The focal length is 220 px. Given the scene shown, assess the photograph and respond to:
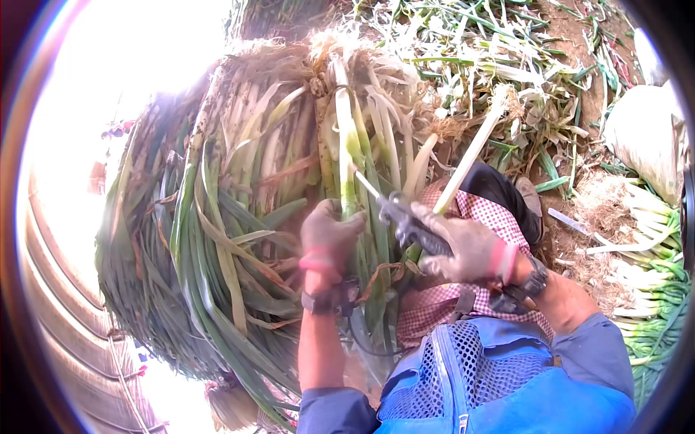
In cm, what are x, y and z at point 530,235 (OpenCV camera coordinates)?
(50.3, 4.6, 52.1)

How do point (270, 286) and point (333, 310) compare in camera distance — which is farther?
point (270, 286)

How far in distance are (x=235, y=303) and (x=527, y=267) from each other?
448 millimetres

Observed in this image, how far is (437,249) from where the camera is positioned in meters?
0.298

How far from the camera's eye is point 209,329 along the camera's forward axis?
0.980ft

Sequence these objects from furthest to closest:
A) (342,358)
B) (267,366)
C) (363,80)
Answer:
(363,80), (267,366), (342,358)

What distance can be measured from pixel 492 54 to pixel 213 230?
40.03 inches

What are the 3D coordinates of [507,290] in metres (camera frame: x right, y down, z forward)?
(0.210, 0.101, 0.259)

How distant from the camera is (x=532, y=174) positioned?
663mm

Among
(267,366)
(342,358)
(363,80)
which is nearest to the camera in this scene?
(342,358)

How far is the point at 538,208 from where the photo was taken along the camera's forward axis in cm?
59.8

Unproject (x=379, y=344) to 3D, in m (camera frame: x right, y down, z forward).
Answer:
(0.040, 0.305, 0.480)

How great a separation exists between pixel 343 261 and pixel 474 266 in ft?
0.604

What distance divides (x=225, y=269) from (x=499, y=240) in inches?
16.62

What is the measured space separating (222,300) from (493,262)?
0.434 meters

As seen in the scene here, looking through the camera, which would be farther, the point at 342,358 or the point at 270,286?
the point at 270,286

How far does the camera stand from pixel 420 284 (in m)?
0.444

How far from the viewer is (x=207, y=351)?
453mm

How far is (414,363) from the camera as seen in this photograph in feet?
0.872

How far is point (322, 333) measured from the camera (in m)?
0.294

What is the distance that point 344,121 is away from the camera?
1.326 ft

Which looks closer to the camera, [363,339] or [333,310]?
[333,310]

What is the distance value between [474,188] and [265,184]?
419mm
